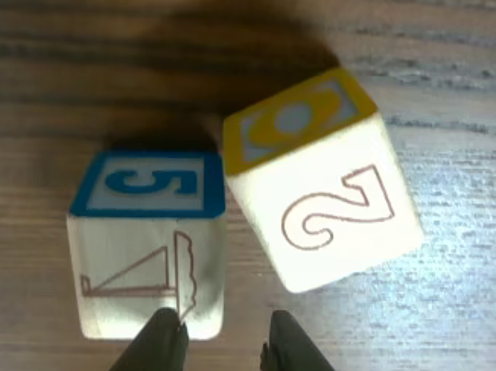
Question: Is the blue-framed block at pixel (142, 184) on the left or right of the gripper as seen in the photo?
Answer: Pretty sure it's left.

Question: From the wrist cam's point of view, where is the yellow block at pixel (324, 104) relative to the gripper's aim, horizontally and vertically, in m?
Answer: Correction is 0.021 metres right and 0.040 metres up.

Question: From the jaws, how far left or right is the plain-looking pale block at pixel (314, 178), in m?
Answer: Roughly 0.017 metres right for the plain-looking pale block at pixel (314, 178).

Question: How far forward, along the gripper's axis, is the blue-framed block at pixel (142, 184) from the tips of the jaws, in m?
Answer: Close to 0.019 metres.

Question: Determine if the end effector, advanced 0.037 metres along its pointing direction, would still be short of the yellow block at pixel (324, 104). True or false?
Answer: false

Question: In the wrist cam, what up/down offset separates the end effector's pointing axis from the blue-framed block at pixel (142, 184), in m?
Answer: That's 0.022 metres up, gripper frame.

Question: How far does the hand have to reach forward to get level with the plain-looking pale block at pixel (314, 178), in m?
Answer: Close to 0.007 metres.

